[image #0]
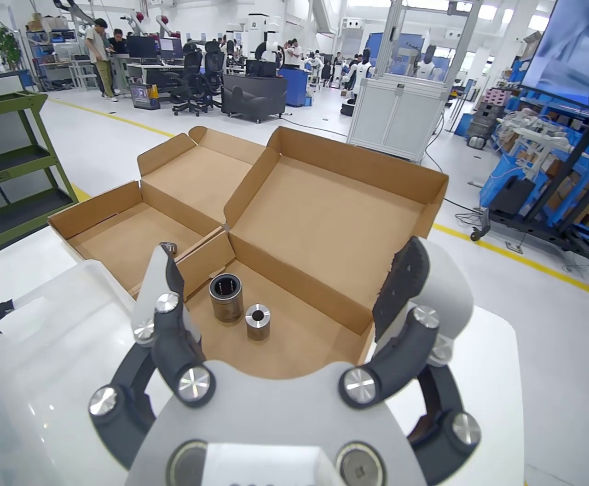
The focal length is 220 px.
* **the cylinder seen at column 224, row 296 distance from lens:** 34 cm.
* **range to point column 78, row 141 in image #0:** 241 cm.
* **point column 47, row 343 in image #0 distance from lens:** 32 cm.
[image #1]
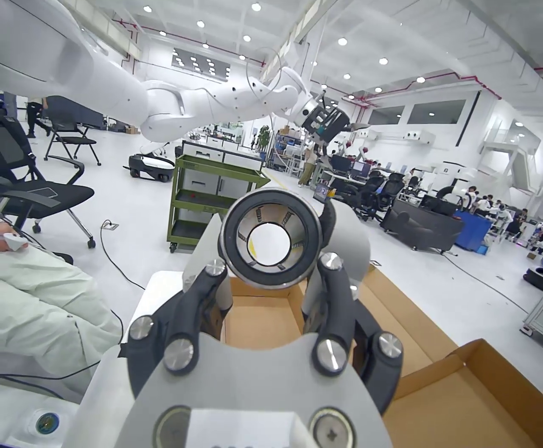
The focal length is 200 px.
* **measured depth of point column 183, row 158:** 166 cm.
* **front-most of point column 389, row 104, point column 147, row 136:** Point column 147, row 136.
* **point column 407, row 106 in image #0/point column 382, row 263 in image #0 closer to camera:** Point column 382, row 263 in image #0.
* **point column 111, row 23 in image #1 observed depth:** 544 cm.
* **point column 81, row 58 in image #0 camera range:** 405 cm.
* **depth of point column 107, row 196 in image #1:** 239 cm.
